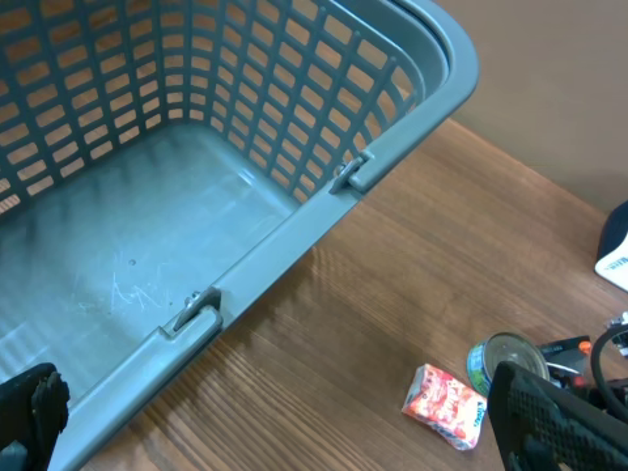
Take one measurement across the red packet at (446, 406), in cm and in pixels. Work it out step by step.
Physical size: about 5.3 cm
Opposite edges: (433, 426), (463, 383)
Size in the image = sqrt((463 - 433)^2 + (426 - 383)^2) = 52 px
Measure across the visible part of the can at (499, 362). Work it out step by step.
Physical size: about 7.8 cm
Opposite edges: (467, 371), (539, 352)
Size in the image = sqrt((539 - 467)^2 + (371 - 352)^2) = 74 px
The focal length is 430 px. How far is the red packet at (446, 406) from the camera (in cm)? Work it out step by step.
Distance from the camera = focal length * physical size / size in the image = 430 * 5.3 / 52 = 43.8 cm
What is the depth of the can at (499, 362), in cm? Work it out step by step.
Distance from the camera = focal length * physical size / size in the image = 430 * 7.8 / 74 = 45.3 cm
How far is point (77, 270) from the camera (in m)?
0.410
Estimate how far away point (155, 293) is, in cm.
41.5
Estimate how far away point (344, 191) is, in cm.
20.2
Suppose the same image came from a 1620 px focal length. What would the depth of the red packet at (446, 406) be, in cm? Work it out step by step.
Distance from the camera = focal length * physical size / size in the image = 1620 * 5.3 / 52 = 165.1 cm
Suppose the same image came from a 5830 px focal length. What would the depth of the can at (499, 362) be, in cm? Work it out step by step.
Distance from the camera = focal length * physical size / size in the image = 5830 * 7.8 / 74 = 614.5 cm
